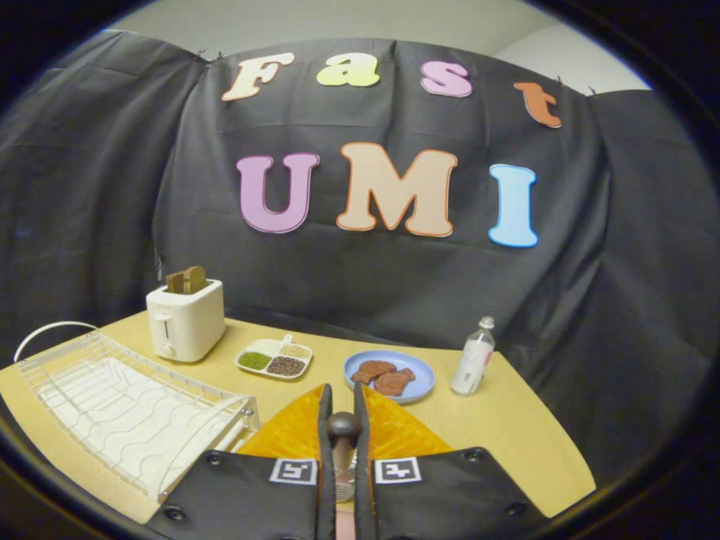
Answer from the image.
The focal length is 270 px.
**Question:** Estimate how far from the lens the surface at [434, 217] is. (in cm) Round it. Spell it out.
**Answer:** seventy-nine centimetres

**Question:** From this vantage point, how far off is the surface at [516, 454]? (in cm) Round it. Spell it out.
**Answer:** twenty-eight centimetres

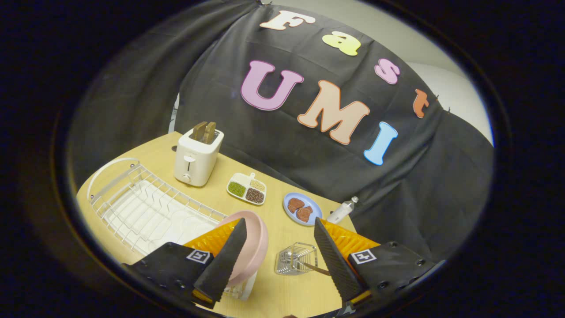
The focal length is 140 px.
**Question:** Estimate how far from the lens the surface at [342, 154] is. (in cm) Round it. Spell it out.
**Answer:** eighty-four centimetres

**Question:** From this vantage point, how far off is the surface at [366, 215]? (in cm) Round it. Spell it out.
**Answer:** one hundred one centimetres

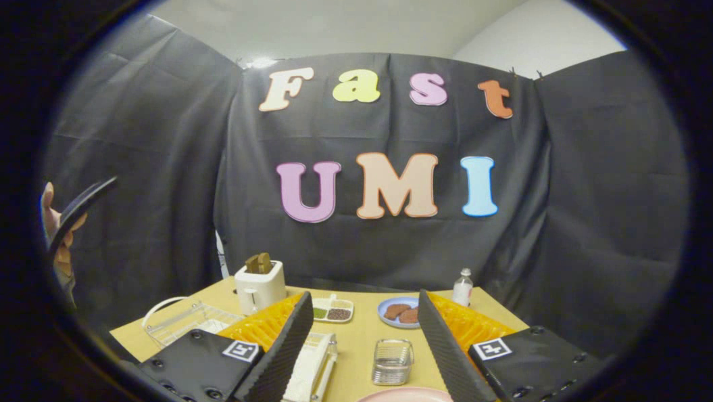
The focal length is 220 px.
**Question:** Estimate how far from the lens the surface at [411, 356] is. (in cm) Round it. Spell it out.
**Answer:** thirty-three centimetres

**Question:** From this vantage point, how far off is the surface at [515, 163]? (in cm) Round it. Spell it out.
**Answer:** eighty-eight centimetres

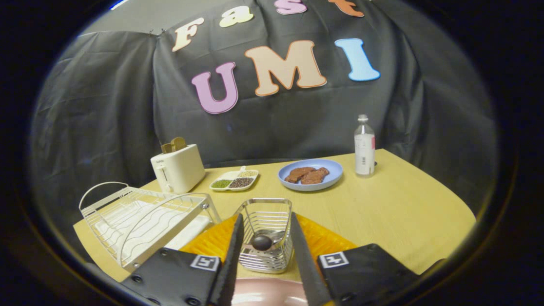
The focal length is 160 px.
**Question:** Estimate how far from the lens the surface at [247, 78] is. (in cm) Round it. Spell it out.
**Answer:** seventy-five centimetres

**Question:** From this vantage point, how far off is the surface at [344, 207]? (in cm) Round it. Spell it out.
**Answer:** thirty-one centimetres

